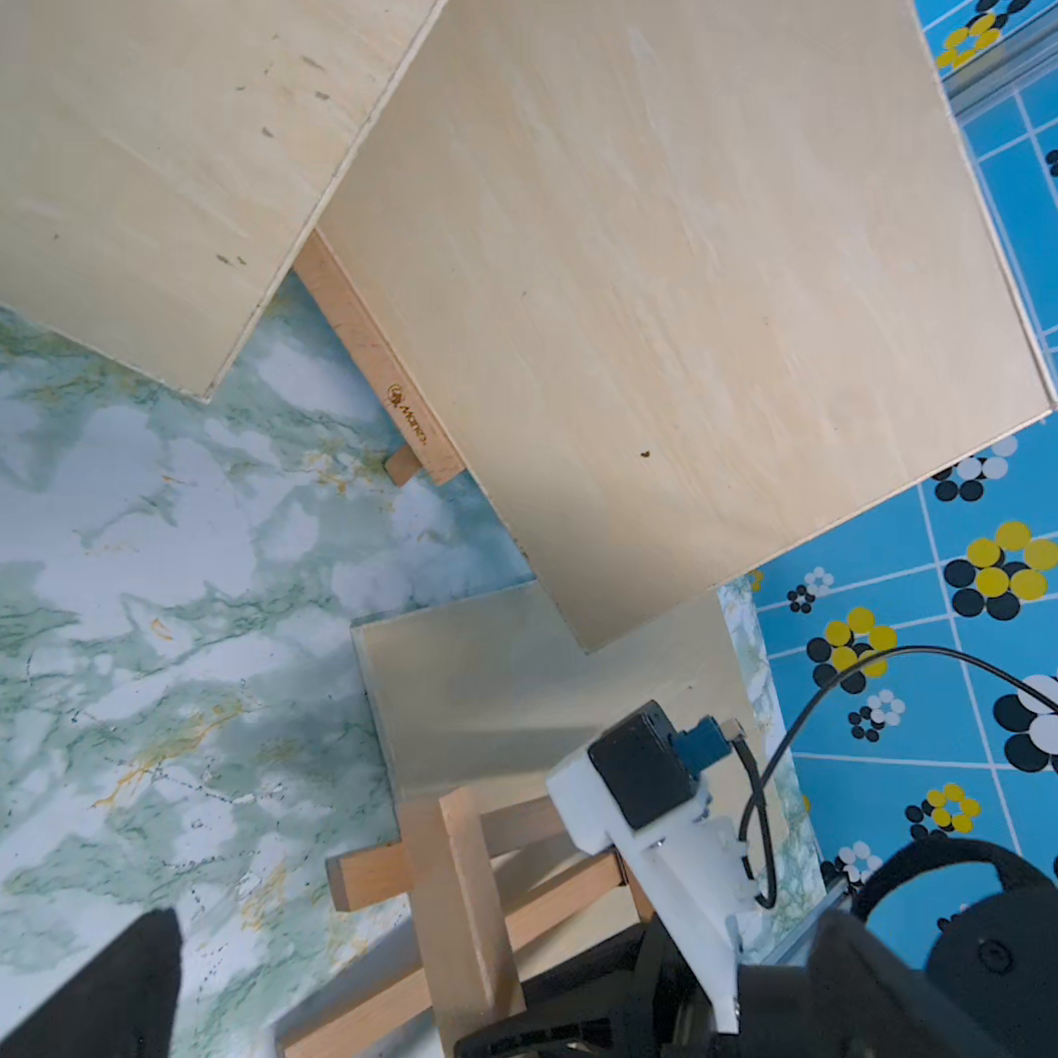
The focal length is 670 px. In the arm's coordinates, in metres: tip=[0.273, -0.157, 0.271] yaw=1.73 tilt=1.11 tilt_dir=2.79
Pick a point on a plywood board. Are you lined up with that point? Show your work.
Plywood board: at (665, 248)
Spot straight below the gripper: (20, 916)
Error right in the image ≈ 0.184 m
Error up in the image ≈ 0.308 m
Image right, in the arm's axes = (cos(yaw), sin(yaw)) = (cos(1.73), sin(1.73)) = (-0.159, 0.987)
Image up, in the arm's axes = (-sin(yaw), cos(yaw)) = (-0.987, -0.159)
Move = error right × image right + error up × image up = 0.184 × (-0.159, 0.987) + 0.308 × (-0.987, -0.159) = (-0.333, 0.133) m
Goal = tip + move = (0.273, -0.157) + (-0.333, 0.133) = (-0.060, -0.024) m
Distance to move = √((-0.333)² + 0.133²) = 0.359 m
Lined up (within 0.02 m)? 0.359 ≥ 0.02, so no
